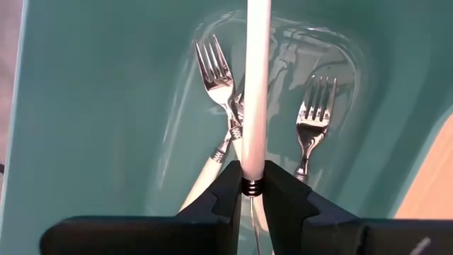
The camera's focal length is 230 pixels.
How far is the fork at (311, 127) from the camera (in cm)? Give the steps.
Actual size ≈ 2.3 cm
Opposite edges: (297, 124), (326, 131)
Size in the image = sqrt((326 - 297)^2 + (131 - 124)^2) = 30 px
Distance = focal length * actual size / size in the image = 230 * 2.3 / 30 = 17.6 cm
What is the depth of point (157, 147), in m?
0.218
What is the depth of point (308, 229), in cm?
5.7
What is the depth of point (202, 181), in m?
0.219
